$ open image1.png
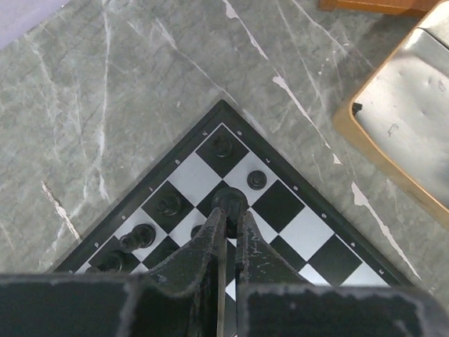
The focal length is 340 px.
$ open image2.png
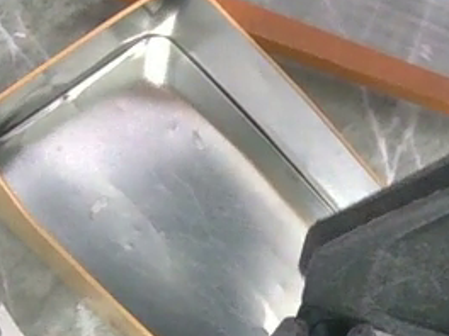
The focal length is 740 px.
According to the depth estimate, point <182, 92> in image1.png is 298 mm from the camera.
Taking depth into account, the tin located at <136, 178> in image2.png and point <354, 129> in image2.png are 119 mm apart.
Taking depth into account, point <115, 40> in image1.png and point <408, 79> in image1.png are 254 mm apart.
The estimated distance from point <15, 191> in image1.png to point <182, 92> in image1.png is 172 mm.
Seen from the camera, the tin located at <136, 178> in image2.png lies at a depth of 337 mm.
